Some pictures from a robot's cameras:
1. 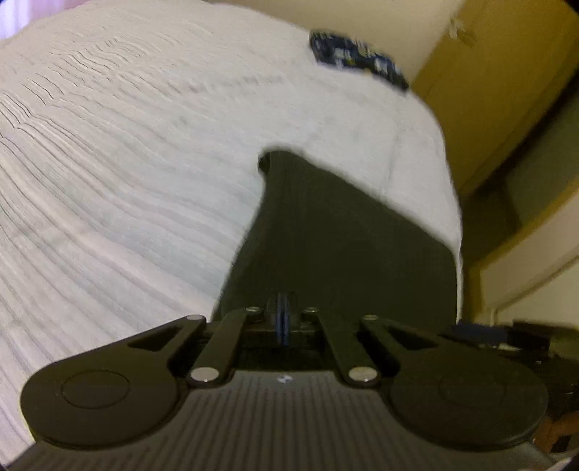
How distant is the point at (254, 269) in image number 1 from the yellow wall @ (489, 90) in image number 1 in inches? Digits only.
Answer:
60.2
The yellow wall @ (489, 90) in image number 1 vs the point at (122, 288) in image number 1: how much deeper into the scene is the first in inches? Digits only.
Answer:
29.7
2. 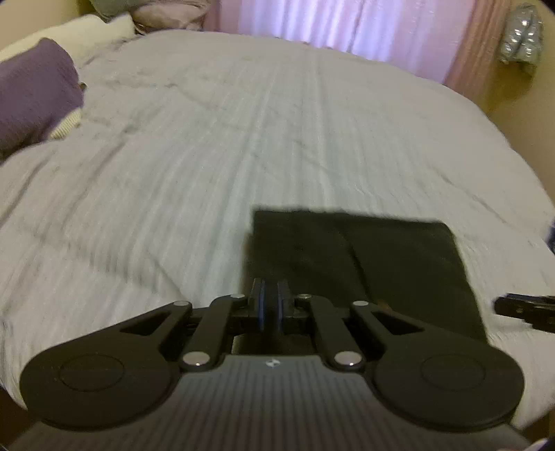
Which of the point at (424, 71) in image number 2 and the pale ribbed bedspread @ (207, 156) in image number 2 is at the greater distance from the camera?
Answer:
point at (424, 71) in image number 2
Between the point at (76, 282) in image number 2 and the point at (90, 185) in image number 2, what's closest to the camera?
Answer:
point at (76, 282) in image number 2
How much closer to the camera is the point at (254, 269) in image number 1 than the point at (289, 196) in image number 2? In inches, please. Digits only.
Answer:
4.0
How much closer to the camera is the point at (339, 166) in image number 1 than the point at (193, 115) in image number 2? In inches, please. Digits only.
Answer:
2.7
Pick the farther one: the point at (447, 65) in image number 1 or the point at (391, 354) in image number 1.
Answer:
point at (447, 65) in image number 1
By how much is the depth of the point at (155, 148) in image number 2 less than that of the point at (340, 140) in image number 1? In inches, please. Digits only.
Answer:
2.5
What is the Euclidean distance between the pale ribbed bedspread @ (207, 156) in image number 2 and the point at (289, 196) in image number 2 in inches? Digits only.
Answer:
5.4
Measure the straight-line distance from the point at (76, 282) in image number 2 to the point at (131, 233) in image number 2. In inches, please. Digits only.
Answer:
3.5
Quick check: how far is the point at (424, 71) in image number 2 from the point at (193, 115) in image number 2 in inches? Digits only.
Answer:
75.6
